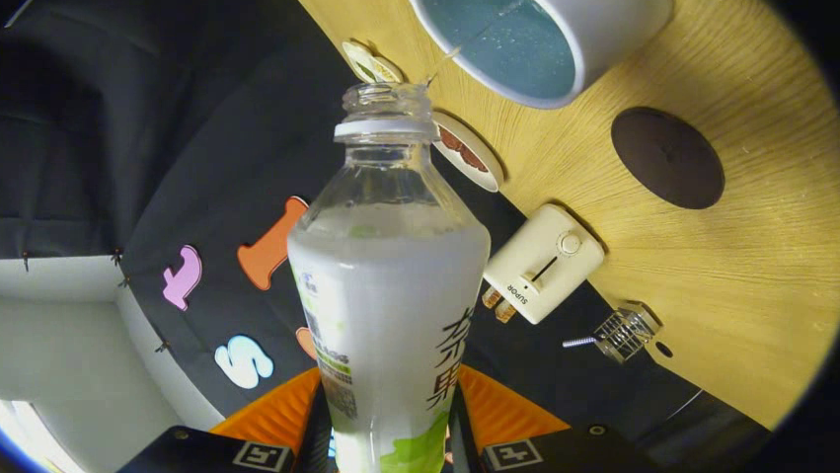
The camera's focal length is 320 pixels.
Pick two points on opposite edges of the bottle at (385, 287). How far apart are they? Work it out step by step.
Physical size ≈ 5.2 cm
Endpoints: (291, 266), (474, 307)
Size in pixels = √((474 − 291)² + (307 − 266)²) = 188 px
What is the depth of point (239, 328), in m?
0.874
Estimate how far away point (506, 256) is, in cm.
40.2
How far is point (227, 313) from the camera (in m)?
0.890
